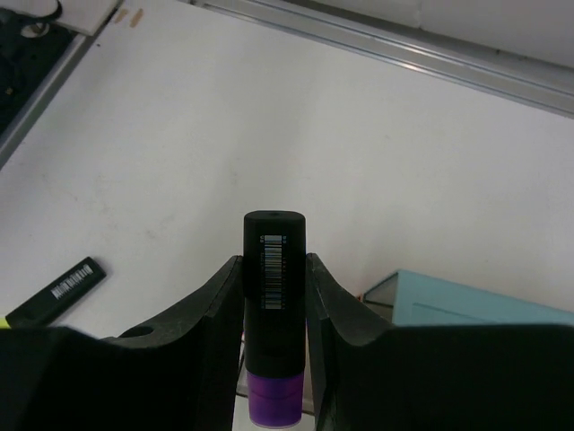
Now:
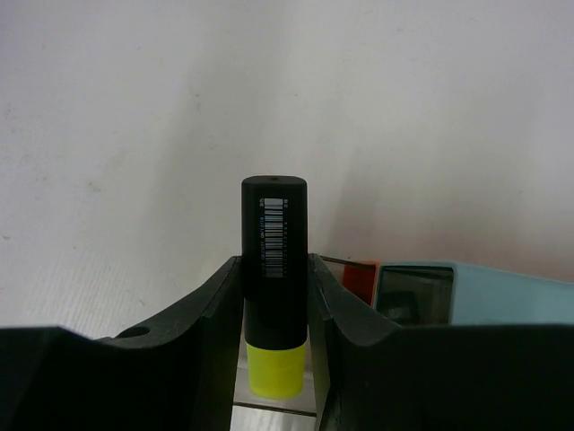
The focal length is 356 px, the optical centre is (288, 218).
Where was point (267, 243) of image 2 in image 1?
moved
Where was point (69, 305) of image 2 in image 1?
[117, 324]
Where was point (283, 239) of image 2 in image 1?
moved
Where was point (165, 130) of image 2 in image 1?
[208, 197]
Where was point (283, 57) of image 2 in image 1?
[300, 150]
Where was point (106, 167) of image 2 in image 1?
[161, 220]
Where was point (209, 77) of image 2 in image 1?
[244, 162]
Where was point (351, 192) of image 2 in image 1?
[347, 252]
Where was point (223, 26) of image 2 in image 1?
[258, 128]
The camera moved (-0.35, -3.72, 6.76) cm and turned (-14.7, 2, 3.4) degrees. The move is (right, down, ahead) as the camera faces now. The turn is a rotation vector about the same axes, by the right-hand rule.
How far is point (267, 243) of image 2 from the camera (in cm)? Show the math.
Match in image 1: it moved, so can't triangulate
Estimated depth ~ 13.2 cm
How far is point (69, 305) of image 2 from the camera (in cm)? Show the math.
Match in image 1: (117, 324)
Lens distortion: small
Corrected for the turn = (117, 324) rotated by (14.7, -2, -3.4) degrees = (113, 241)
Parallax in y = 241 - 305 = -64 px
Pixels from centre = 241 - 218 = 23 px
Depth = (focal length * move down - pixels from centre * move ahead) / parallax = (356 * (-3.72) - 23 * 6.76) / (-64) = (-1324.32 - 155.48) / (-64) = -1479.8 / (-64) = 23.1 cm
